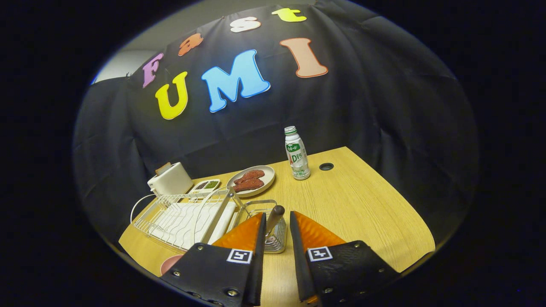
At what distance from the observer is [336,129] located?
0.613 metres

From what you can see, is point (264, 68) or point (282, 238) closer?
point (282, 238)

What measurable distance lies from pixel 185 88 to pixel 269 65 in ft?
1.654

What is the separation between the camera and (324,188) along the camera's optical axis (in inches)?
14.73

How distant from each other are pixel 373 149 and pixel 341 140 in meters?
0.220

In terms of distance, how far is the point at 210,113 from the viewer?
640 millimetres

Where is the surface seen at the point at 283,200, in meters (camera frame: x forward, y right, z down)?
(0.384, 0.019, 0.135)

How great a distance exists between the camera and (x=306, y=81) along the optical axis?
533 millimetres

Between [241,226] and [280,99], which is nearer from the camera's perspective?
[241,226]

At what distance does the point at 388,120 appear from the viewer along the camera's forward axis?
494 mm

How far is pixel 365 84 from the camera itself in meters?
0.507

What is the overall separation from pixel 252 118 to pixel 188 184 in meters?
0.521

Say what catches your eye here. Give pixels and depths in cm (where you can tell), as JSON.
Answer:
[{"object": "beige dish", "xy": [268, 175]}, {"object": "pink plate", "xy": [169, 264]}, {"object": "dish rack", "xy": [183, 217], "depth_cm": 38.0}, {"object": "plastic bottle", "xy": [297, 154], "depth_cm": 41.8}, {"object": "wire basket", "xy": [273, 232]}, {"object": "wooden table", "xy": [362, 213], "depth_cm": 23.4}]

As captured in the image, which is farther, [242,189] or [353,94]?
[353,94]

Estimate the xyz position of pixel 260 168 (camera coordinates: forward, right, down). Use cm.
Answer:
(60.5, -6.9, 4.5)

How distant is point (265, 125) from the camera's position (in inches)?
24.89

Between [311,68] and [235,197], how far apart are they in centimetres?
67.9

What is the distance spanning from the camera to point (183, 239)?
268 mm
